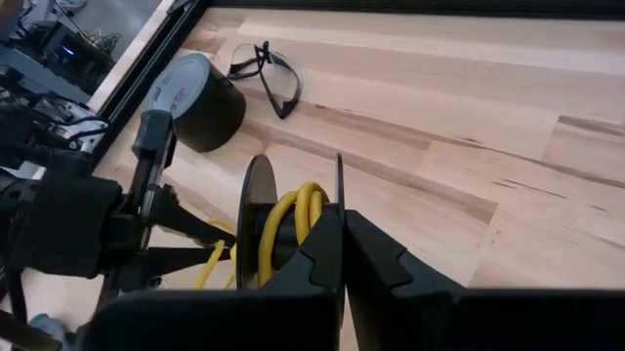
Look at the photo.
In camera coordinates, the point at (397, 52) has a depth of 35.1 cm.
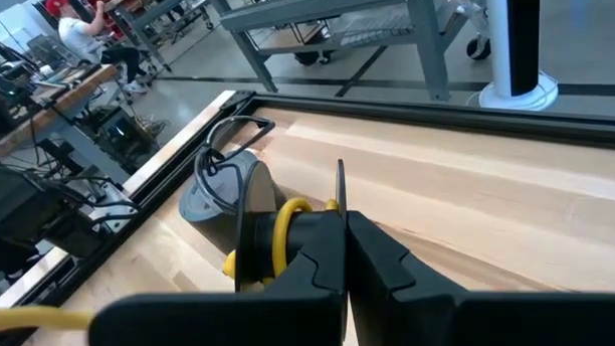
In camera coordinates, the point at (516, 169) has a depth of 30.1 cm.
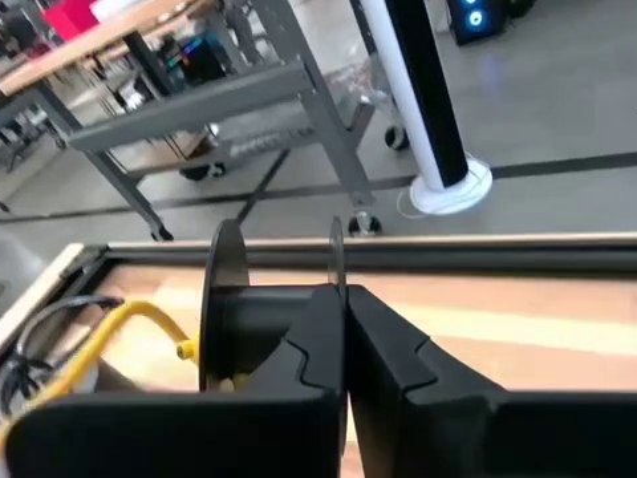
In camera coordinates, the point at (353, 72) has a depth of 156.6 cm.
